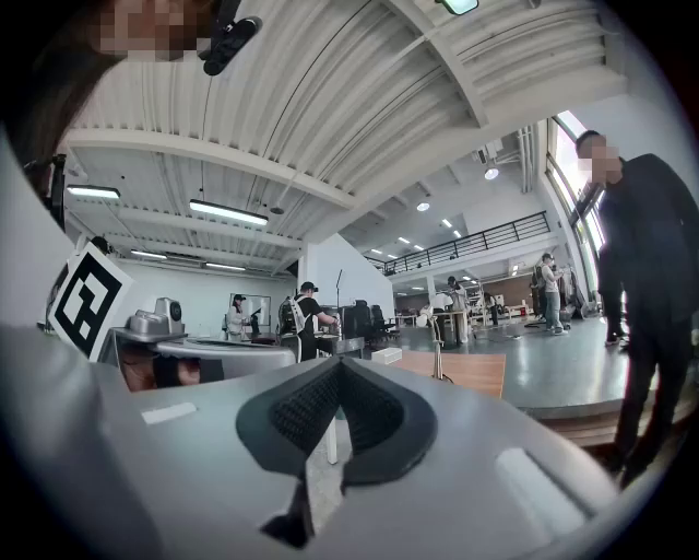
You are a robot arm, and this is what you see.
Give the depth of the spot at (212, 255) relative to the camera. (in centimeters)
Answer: 392.5 cm
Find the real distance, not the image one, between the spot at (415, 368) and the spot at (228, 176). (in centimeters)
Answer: 293.1 cm
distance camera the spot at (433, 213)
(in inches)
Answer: 267.9 in
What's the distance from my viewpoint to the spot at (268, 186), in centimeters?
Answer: 205.7 cm
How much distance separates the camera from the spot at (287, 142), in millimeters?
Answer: 1443 mm
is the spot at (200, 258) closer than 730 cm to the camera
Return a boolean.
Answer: true
